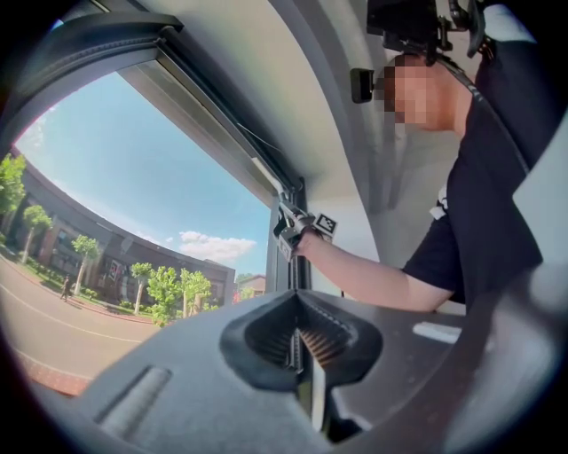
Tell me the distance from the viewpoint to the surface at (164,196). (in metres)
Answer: The camera is 0.322 metres from the surface at (164,196).
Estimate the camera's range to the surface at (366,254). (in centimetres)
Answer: 41.1 centimetres or so.
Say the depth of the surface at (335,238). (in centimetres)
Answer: It's roughly 50.1 centimetres from the lens.
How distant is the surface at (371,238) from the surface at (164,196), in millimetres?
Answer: About 693 millimetres apart.
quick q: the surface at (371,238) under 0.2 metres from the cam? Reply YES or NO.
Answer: NO
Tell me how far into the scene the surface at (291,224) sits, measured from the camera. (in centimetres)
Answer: I'd say 40.3 centimetres.
